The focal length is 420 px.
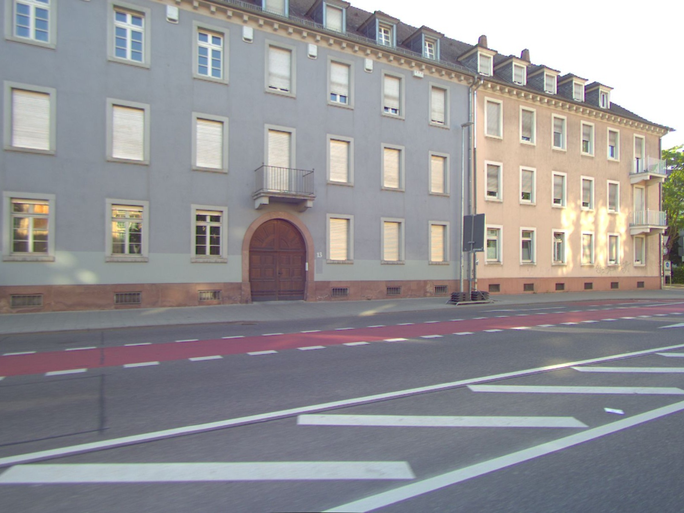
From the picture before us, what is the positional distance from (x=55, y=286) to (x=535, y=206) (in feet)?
80.7

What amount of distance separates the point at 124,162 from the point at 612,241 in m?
30.3

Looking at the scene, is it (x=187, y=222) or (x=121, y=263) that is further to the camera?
(x=187, y=222)

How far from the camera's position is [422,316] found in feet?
42.2

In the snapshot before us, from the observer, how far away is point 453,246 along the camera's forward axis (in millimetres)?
22433

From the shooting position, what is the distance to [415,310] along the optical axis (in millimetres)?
15226

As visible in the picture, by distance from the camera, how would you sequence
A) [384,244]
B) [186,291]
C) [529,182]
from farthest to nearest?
[529,182] → [384,244] → [186,291]

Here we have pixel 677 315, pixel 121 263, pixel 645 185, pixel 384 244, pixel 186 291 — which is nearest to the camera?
pixel 677 315

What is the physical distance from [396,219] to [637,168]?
21.7 m

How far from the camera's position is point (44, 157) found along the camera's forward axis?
1342cm

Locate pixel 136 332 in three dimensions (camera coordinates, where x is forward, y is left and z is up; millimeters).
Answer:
(9390, 4711, -1676)

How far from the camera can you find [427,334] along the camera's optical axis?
9.13 meters

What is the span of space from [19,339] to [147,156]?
27.5 feet

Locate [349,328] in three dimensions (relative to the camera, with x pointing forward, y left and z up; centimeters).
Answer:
(996, -16, -163)

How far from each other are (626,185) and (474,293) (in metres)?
18.9

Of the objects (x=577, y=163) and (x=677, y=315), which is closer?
(x=677, y=315)

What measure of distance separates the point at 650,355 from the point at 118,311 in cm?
1344

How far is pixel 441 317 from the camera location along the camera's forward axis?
1234 cm

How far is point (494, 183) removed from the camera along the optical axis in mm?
24271

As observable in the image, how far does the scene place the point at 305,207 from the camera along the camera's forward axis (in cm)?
1818

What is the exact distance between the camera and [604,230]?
2929 centimetres

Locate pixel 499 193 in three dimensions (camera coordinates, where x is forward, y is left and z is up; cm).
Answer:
(2429, -889, 343)

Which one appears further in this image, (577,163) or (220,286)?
(577,163)
